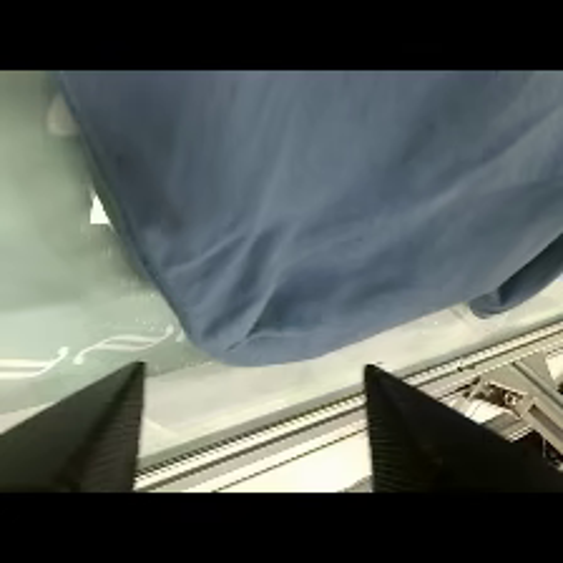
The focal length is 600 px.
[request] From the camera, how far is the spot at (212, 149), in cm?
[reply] 16.0 centimetres.
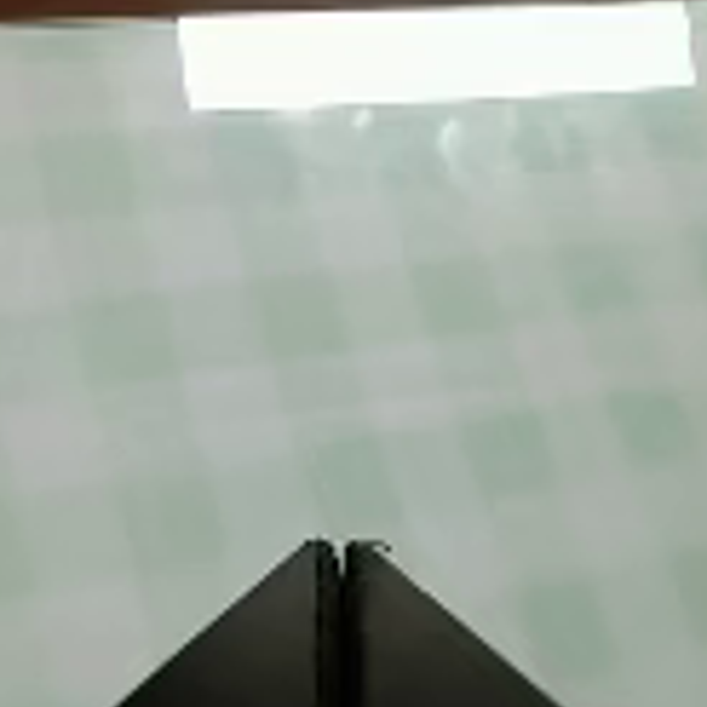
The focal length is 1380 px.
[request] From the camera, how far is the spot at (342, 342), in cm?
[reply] 59.4 centimetres.
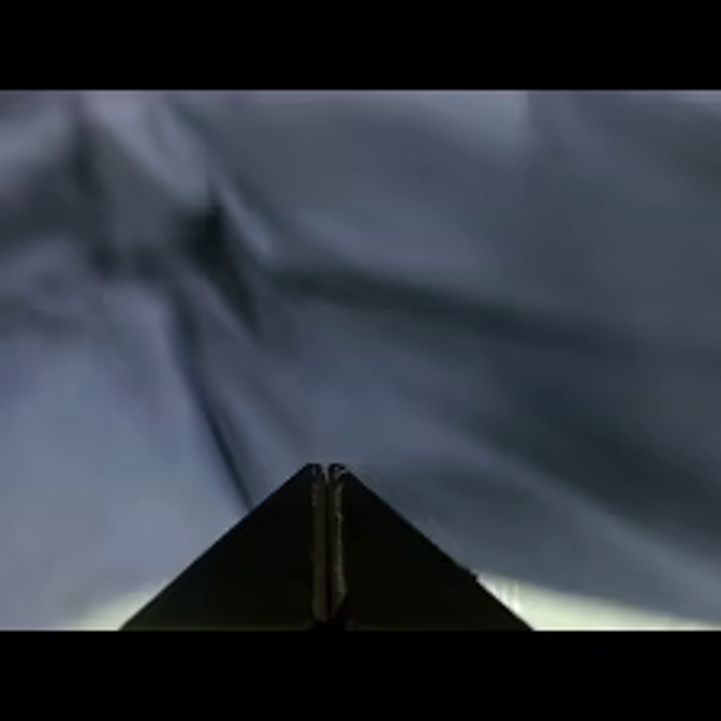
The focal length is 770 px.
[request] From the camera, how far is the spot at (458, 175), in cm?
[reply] 29.4 centimetres.
